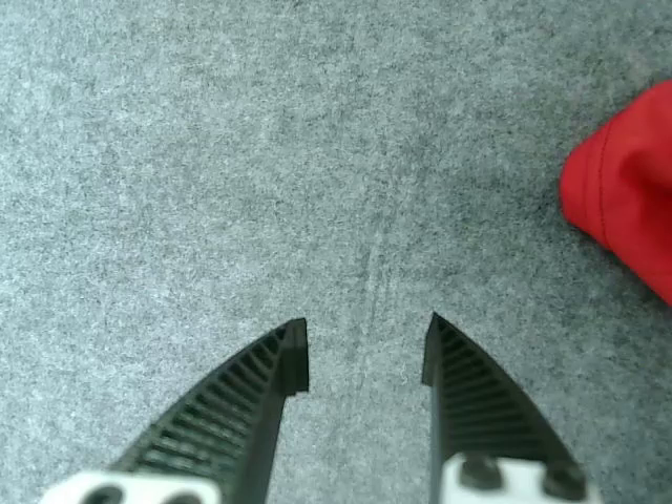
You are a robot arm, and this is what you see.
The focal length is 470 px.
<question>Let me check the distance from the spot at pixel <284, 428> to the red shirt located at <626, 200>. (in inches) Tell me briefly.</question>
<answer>roughly 7.6 in</answer>
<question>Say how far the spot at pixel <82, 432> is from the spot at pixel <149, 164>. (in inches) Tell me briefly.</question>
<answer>Roughly 6.1 in in a straight line.</answer>
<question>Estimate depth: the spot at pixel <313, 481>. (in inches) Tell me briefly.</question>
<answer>9.7 in from the camera.</answer>
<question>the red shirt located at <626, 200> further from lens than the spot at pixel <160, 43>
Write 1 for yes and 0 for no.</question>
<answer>0</answer>
